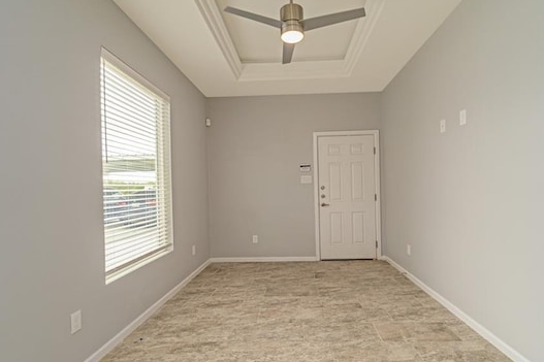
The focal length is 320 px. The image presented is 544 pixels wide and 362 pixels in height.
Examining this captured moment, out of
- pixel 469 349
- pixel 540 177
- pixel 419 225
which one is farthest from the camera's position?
pixel 419 225

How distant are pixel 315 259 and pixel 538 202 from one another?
3.53 metres

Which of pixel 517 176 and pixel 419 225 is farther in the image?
pixel 419 225

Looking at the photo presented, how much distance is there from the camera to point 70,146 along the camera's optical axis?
2075 millimetres

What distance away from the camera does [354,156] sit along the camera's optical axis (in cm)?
503

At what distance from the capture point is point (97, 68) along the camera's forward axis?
93.8 inches

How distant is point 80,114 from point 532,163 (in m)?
2.83

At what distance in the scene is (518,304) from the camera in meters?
1.96

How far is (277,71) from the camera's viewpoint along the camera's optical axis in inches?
173

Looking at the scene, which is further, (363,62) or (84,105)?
(363,62)

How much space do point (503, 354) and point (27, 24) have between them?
3.48 metres

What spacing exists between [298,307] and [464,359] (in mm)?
1450

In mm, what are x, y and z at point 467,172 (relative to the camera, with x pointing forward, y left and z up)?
(2551, -1593, 66)

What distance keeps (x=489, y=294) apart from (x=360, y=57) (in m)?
2.74

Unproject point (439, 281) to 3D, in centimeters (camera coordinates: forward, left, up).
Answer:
(309, -167, -100)

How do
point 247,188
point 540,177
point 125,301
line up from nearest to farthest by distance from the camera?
point 540,177 < point 125,301 < point 247,188

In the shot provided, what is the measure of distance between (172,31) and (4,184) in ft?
6.65

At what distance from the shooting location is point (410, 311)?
2854 mm

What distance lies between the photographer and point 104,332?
7.69ft

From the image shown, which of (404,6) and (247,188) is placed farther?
(247,188)

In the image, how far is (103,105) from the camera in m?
2.49

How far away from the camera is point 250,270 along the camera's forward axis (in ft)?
15.0

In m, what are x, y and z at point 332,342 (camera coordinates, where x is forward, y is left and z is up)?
(2.33, -0.45, -1.20)
